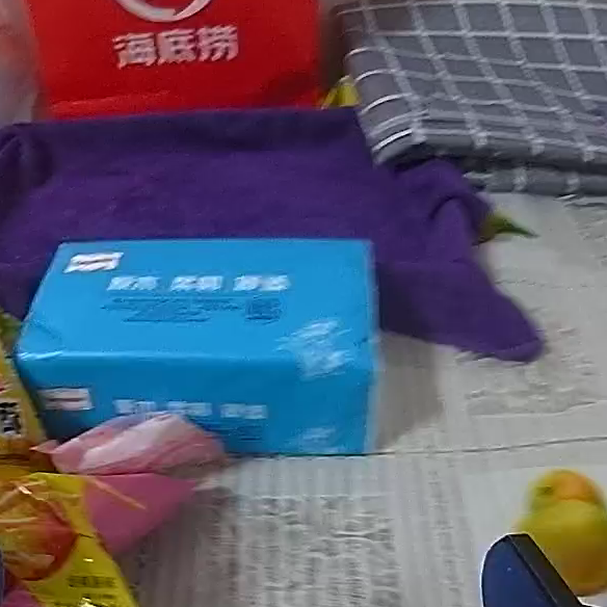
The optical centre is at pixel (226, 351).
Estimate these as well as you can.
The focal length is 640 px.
Question: Tell me the x, y and z of the yellow-orange packet as seen from the camera, in m, with x right, y down, z forward.
Answer: [-0.056, 0.059, 0.191]

